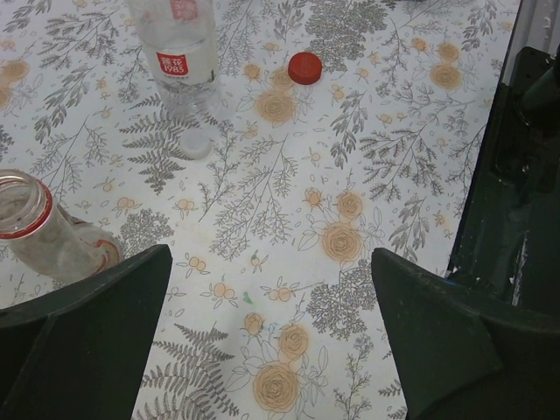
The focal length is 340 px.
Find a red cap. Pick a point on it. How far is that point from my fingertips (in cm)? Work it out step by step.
Where the fingertips would meet: at (269, 254), depth ≈ 14.9 cm
Red cap: at (306, 66), depth ≈ 40.2 cm
Forward = object depth − fingertip depth = 40.2 − 14.9 = 25.3 cm
Right of the fingertips ≈ 4.1 cm
Down from the fingertips ≈ -19.1 cm
Distance = √(forward² + right² + down²) = √(25.3² + 4.1² + (-19.1)²) = 32.0 cm
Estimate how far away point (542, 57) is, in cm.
44.0
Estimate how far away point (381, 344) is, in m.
0.315
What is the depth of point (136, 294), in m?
0.115
